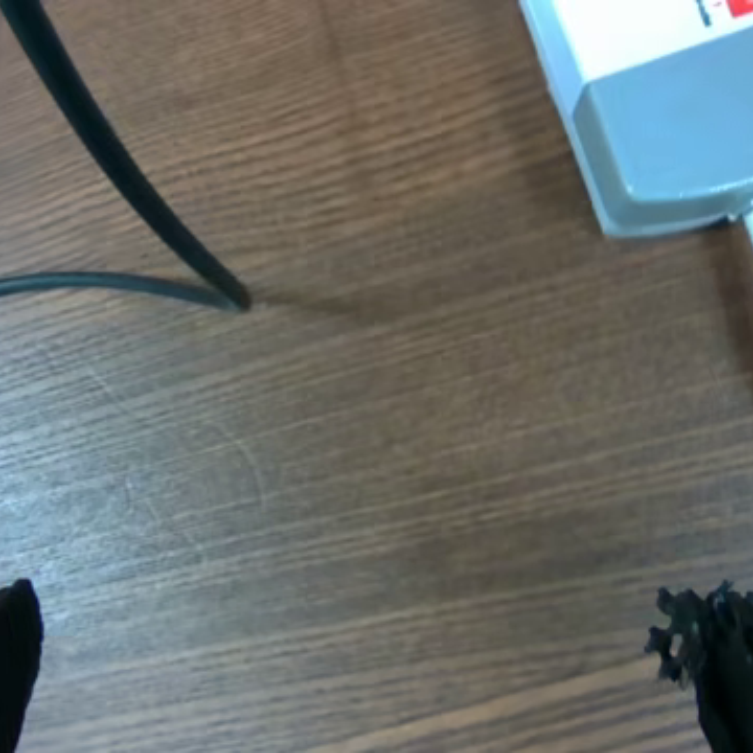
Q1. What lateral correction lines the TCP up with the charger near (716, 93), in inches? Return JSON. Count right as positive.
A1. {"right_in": 2.9}

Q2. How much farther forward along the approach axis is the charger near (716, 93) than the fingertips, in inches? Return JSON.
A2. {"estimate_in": 3.4}

